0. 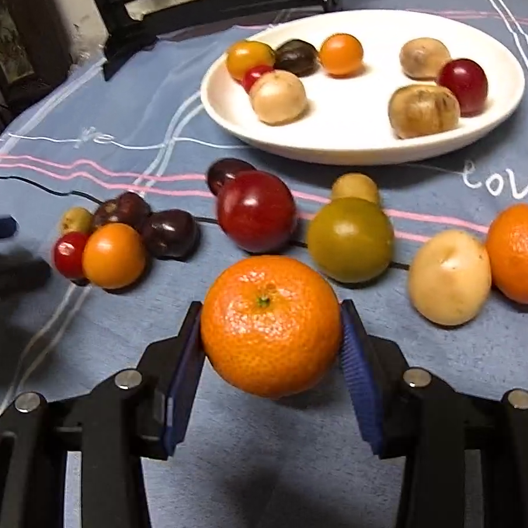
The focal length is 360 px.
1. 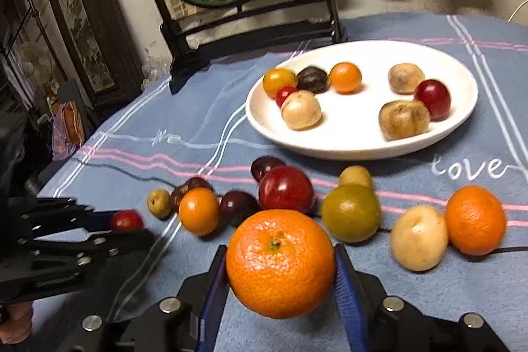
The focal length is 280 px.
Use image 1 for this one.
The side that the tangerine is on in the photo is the right.
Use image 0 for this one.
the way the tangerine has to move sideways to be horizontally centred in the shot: right.
